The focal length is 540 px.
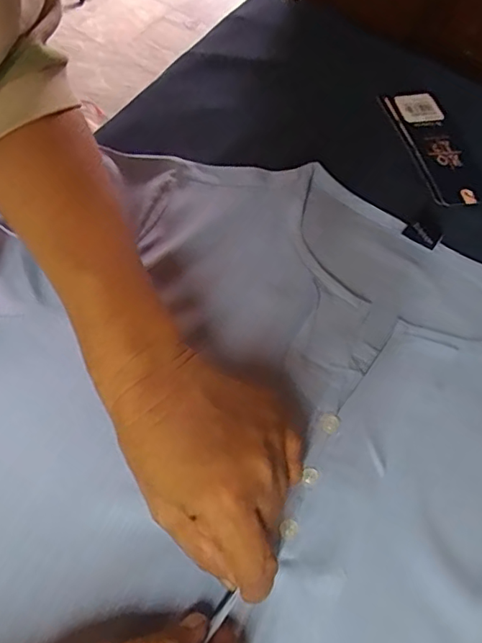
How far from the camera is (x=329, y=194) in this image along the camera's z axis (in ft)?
1.33

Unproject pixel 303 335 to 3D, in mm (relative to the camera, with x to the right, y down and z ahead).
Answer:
(40, 9, 353)

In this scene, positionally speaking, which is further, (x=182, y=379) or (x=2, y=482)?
(x=2, y=482)

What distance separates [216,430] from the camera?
9.79 inches

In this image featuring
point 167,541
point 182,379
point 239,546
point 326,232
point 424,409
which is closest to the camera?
point 239,546

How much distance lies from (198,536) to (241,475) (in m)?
0.04

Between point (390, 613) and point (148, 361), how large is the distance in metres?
0.18

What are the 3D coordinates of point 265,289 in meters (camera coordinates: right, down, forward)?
(0.017, -0.022, 0.367)

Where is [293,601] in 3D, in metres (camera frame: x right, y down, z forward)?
(0.027, 0.144, 0.288)

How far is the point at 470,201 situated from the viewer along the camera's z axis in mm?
409

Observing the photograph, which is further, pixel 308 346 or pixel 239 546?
pixel 308 346

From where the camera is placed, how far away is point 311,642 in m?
0.28

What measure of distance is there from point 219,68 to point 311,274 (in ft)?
0.71

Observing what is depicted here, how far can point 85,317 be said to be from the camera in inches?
10.71

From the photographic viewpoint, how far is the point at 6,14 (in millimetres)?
244

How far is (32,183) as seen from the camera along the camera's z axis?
0.28 meters

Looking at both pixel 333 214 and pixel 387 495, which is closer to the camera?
pixel 387 495

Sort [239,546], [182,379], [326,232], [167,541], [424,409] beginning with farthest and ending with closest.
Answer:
[326,232], [424,409], [167,541], [182,379], [239,546]

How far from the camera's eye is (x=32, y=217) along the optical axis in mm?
284

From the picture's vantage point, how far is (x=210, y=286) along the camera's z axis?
0.36 metres

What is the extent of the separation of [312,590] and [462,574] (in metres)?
0.08

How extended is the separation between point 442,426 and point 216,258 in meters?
0.18
